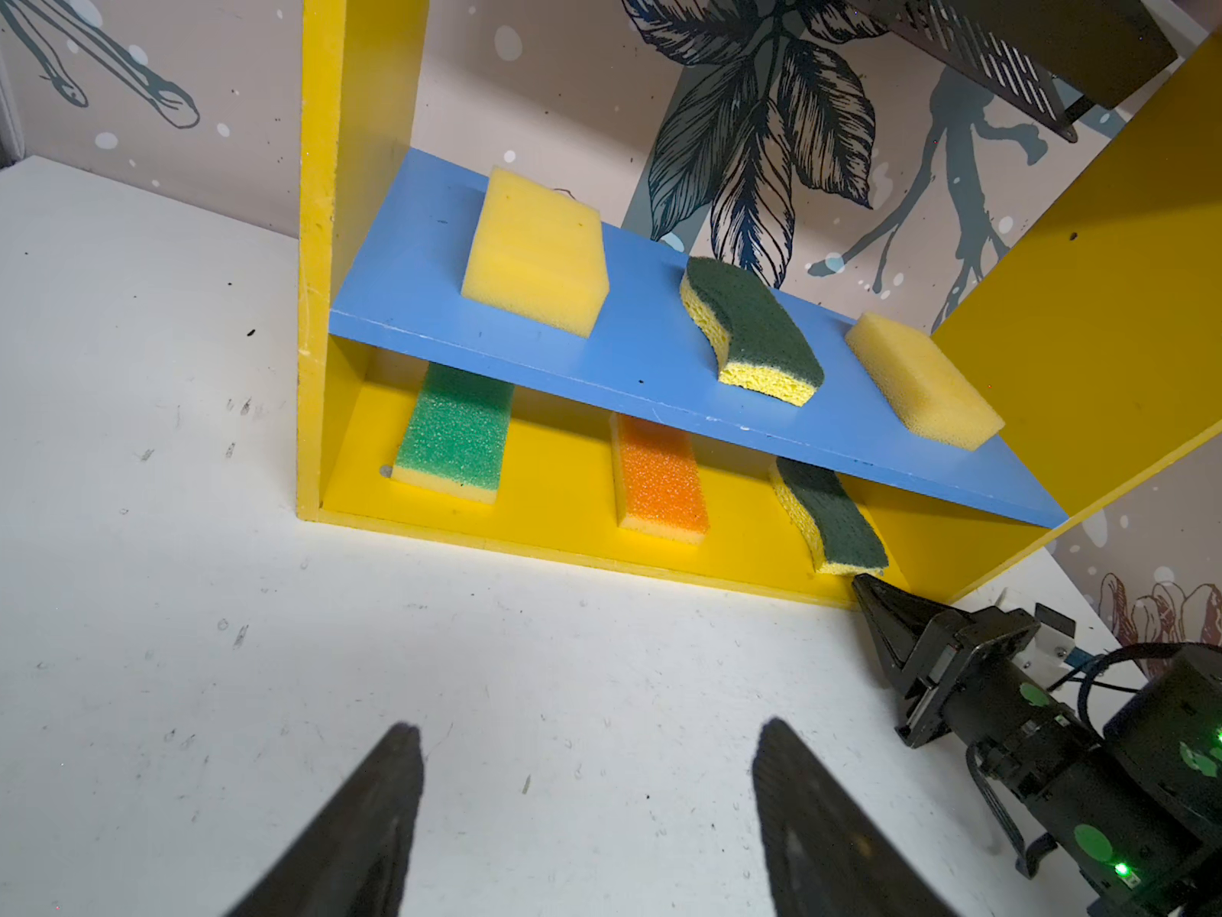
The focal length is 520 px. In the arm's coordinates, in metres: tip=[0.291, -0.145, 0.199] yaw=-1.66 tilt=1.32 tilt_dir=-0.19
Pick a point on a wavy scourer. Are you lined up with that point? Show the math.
Wavy scourer: at (835, 517)
Going straight down, the gripper lands: below the image
Gap right in the image ≈ 0.302 m
Gap up in the image ≈ 0.261 m
Image right, in the arm's axes = (cos(yaw), sin(yaw)) = (cos(-1.66), sin(-1.66)) = (-0.089, -0.996)
Image up, in the arm's axes = (-sin(yaw), cos(yaw)) = (0.996, -0.089)
Move = gap right · image right + gap up · image up = 0.302 · (-0.089, -0.996) + 0.261 · (0.996, -0.089) = (0.233, -0.324) m
New position = tip + move = (0.291, -0.145) + (0.233, -0.324) = (0.524, -0.469) m
Length of the move = √(0.233² + (-0.324)²) = 0.399 m
Lined up (within 0.02 m)? 0.399 ≥ 0.02, so no
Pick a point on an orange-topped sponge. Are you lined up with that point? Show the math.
Orange-topped sponge: at (660, 485)
Going straight down, the gripper lands: below the image
Gap right in the image ≈ 0.128 m
Gap up in the image ≈ 0.241 m
Image right, in the arm's axes = (cos(yaw), sin(yaw)) = (cos(-1.66), sin(-1.66)) = (-0.089, -0.996)
Image up, in the arm's axes = (-sin(yaw), cos(yaw)) = (0.996, -0.089)
Move = gap right · image right + gap up · image up = 0.128 · (-0.089, -0.996) + 0.241 · (0.996, -0.089) = (0.229, -0.149) m
New position = tip + move = (0.291, -0.145) + (0.229, -0.149) = (0.520, -0.294) m
Length of the move = √(0.229² + (-0.149)²) = 0.273 m
Lined up (within 0.02 m)? 0.273 ≥ 0.02, so no
